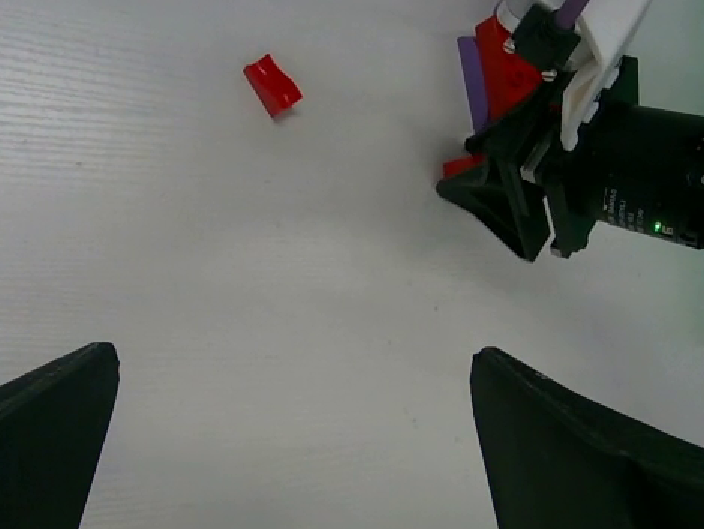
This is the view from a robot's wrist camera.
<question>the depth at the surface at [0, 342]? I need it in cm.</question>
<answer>27.8 cm.</answer>
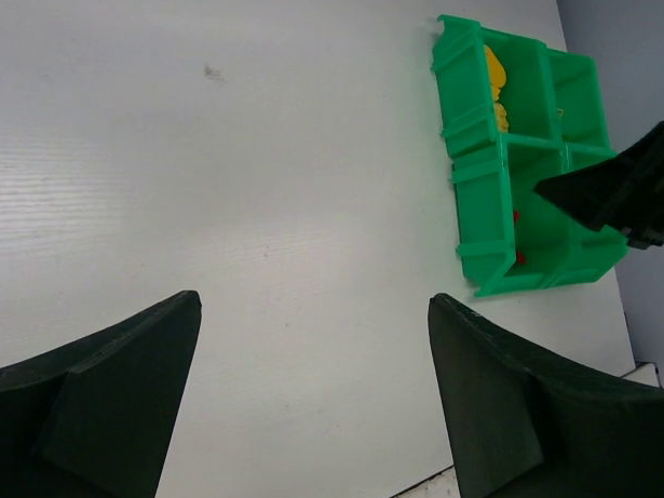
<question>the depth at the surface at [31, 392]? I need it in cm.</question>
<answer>6.5 cm.</answer>
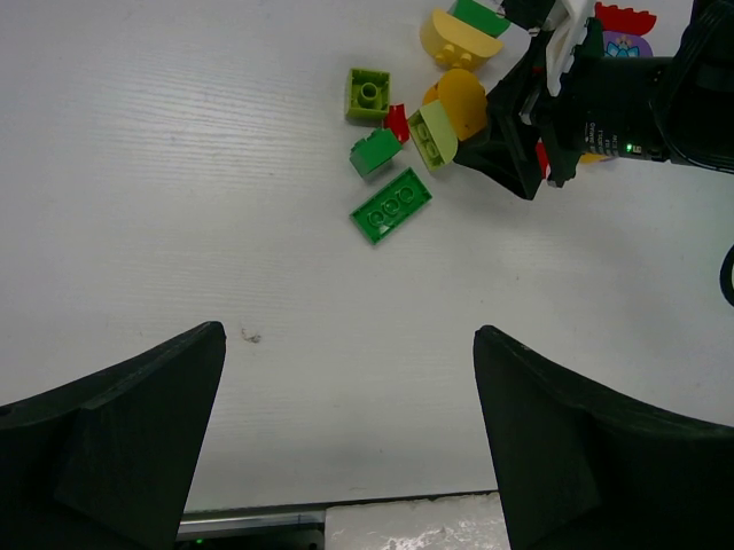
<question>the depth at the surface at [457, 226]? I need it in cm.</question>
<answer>38.4 cm.</answer>
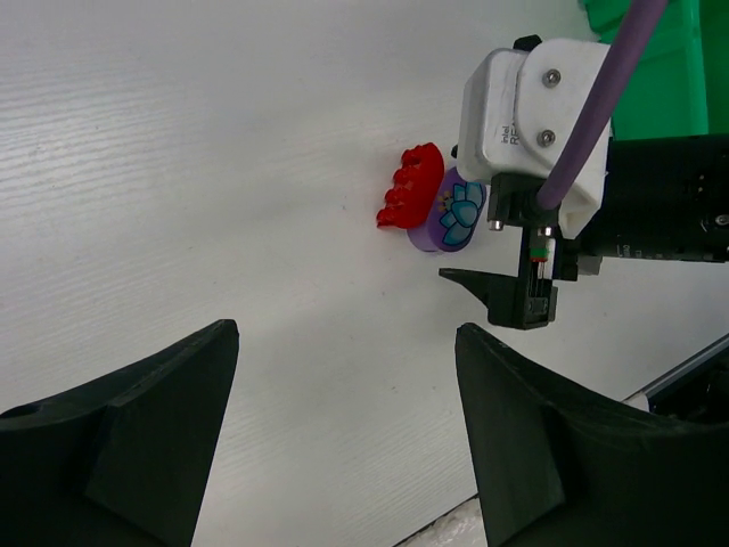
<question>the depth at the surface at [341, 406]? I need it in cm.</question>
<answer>31.9 cm.</answer>
